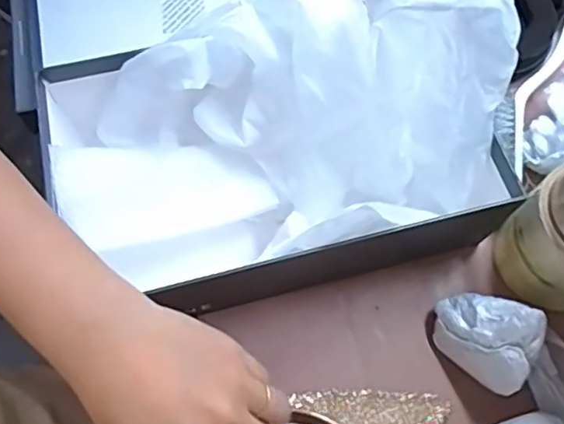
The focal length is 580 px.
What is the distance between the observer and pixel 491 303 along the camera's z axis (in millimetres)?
397

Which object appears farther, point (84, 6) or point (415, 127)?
point (84, 6)

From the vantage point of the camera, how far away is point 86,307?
0.293m

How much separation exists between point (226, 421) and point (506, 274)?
0.241 metres

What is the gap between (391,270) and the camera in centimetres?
44.4

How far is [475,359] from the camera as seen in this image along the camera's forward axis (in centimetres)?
40.0

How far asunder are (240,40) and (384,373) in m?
0.251

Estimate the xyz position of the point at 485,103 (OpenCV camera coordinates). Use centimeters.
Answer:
(12.4, -6.7, 34.9)

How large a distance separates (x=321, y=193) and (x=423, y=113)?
8.9cm

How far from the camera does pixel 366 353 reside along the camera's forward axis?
427 millimetres

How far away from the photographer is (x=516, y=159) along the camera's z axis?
0.443m

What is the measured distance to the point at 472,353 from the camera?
398mm

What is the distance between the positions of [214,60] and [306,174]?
101 mm

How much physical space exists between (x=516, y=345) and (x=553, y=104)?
192 millimetres

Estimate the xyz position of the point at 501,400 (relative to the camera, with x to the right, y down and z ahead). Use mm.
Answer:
(146, 123, 407)

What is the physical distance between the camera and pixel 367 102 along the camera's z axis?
34.5 cm

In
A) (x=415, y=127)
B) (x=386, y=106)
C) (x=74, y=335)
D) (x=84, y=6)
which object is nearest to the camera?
(x=74, y=335)

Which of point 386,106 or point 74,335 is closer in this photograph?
point 74,335

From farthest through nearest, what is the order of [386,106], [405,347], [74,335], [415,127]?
[405,347], [415,127], [386,106], [74,335]

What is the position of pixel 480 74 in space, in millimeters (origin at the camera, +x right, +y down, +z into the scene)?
(118, -83, 339)

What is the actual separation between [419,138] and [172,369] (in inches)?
8.25

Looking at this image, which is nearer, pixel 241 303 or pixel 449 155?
pixel 449 155

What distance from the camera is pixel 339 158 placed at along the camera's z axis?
383mm
